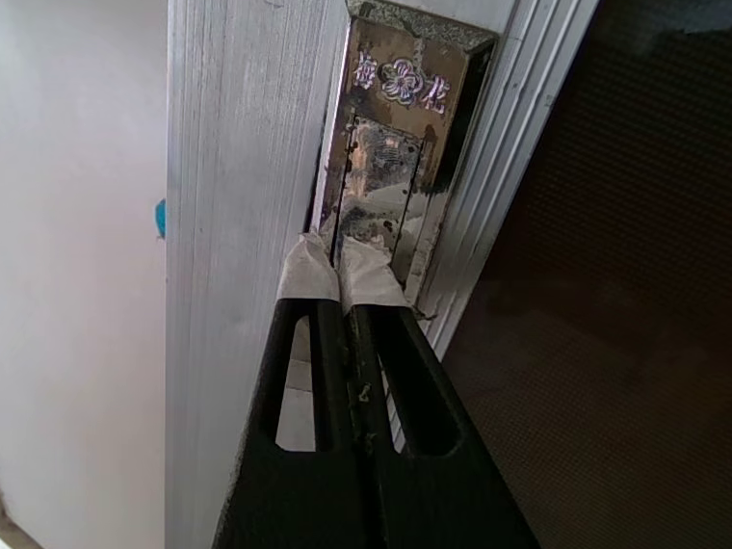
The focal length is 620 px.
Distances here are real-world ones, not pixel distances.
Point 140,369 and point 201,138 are 52.2 centimetres apart.
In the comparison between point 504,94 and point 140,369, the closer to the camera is point 504,94.
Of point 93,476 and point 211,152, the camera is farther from point 93,476.
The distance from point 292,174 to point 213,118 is 2.3 centimetres.
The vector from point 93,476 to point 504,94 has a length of 84.1 centimetres.
